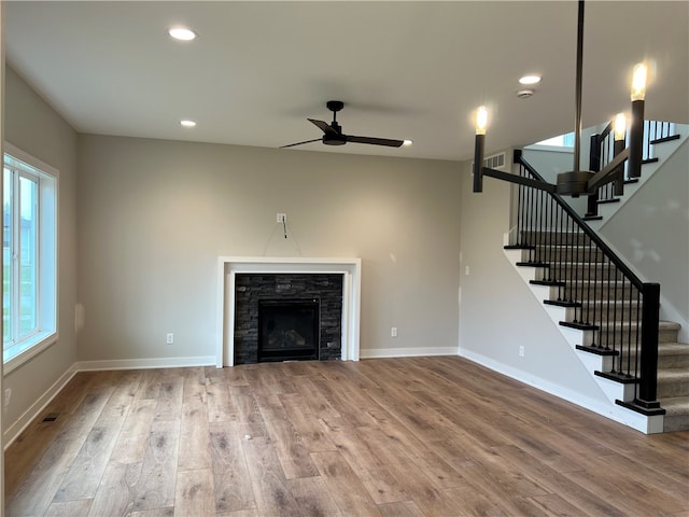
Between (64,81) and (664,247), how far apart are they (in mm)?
5876

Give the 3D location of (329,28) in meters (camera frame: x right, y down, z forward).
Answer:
(-0.08, -1.29, 2.71)

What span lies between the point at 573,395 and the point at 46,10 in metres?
5.10

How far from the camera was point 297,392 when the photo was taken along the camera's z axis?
484cm

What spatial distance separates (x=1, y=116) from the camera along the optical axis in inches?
73.1

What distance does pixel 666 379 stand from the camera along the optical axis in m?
4.26

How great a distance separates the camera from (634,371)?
432 cm

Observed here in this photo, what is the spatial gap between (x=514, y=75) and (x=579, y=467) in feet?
8.91

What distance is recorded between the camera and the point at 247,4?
247cm

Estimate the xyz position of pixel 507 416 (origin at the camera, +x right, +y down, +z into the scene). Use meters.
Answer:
(1.44, 1.39, 4.26)

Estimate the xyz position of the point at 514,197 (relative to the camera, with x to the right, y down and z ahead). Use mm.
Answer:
(1975, -709, 5633)

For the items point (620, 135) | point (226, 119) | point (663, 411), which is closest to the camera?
point (620, 135)

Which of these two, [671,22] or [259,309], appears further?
[259,309]

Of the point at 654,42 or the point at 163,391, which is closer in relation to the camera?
the point at 654,42

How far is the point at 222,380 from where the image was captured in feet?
17.1

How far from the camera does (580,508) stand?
8.96ft

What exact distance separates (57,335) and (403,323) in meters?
4.05

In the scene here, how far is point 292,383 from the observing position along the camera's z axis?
16.8 feet

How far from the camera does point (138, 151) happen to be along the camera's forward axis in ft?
18.4

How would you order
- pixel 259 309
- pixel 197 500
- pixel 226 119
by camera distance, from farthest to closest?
1. pixel 259 309
2. pixel 226 119
3. pixel 197 500

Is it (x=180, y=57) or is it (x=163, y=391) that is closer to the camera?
(x=180, y=57)

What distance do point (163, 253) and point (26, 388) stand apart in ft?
7.18

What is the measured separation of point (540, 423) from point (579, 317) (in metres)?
1.28
